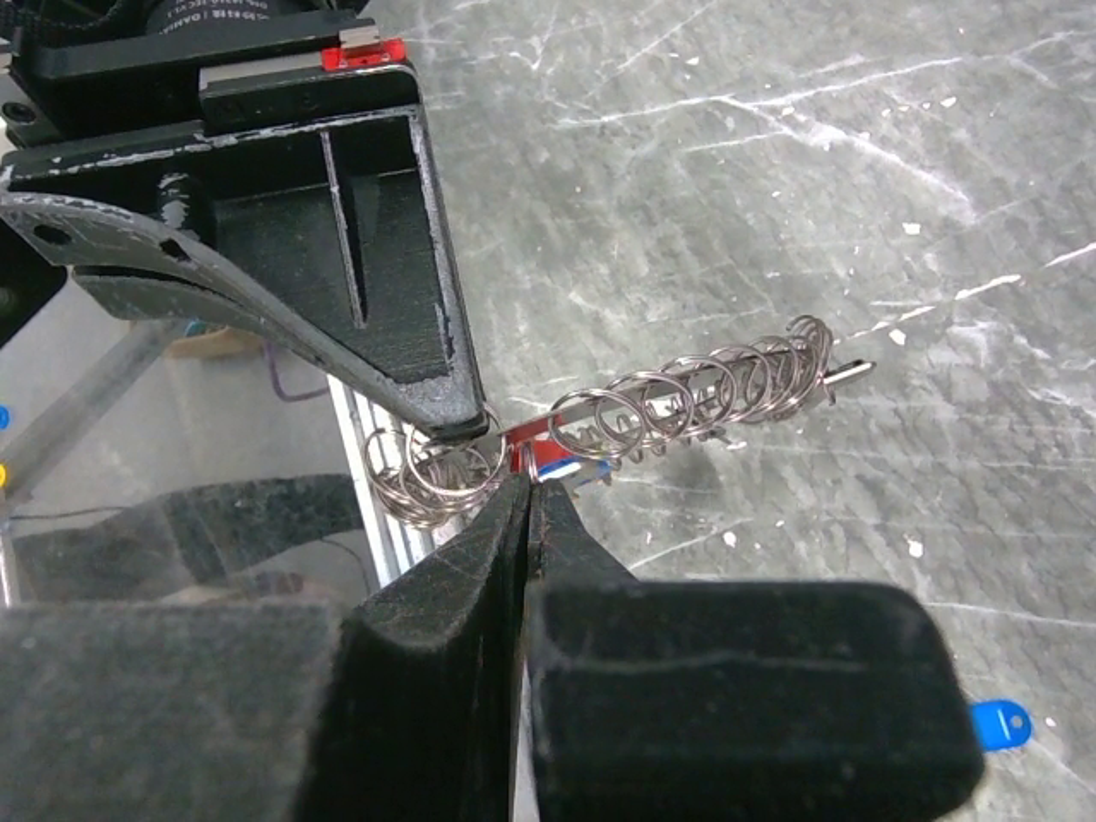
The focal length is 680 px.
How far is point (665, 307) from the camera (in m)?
0.404
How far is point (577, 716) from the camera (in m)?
0.039
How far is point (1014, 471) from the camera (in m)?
0.336
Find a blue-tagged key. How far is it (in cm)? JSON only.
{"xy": [1002, 723], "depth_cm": 32.7}
